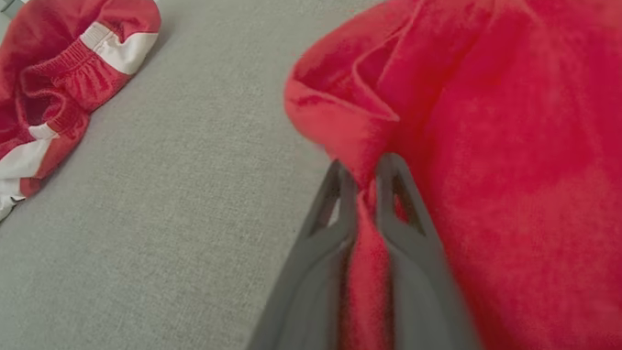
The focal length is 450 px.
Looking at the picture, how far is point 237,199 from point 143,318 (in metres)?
0.069

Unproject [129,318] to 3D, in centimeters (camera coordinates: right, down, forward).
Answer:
(-8.6, 6.8, 23.7)

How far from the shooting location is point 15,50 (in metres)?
0.403

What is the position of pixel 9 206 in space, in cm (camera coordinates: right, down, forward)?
(-24.7, 2.5, 41.0)

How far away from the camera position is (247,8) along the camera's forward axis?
348 mm

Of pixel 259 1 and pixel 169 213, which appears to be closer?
pixel 169 213

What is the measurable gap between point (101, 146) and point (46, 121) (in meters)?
0.072

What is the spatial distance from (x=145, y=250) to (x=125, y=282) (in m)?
0.018

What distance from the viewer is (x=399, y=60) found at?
0.117 metres

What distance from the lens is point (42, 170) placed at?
0.376 meters

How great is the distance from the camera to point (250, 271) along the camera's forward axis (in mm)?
202

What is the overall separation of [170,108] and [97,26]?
13.4 centimetres

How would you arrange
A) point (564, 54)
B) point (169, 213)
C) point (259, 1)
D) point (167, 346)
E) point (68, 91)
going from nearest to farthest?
point (564, 54)
point (167, 346)
point (169, 213)
point (259, 1)
point (68, 91)

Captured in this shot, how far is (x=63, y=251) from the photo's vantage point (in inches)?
12.27

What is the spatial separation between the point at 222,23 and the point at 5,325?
0.817 ft

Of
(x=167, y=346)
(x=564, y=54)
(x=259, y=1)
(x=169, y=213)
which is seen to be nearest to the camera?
(x=564, y=54)

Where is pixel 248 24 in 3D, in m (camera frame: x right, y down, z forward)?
(-0.047, -0.110, 0.328)

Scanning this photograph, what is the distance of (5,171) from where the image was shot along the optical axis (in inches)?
14.47

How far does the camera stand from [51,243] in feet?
1.078

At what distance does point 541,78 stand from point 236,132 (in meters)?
0.172

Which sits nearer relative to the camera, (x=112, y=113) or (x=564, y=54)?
(x=564, y=54)

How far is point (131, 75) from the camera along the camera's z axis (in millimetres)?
395
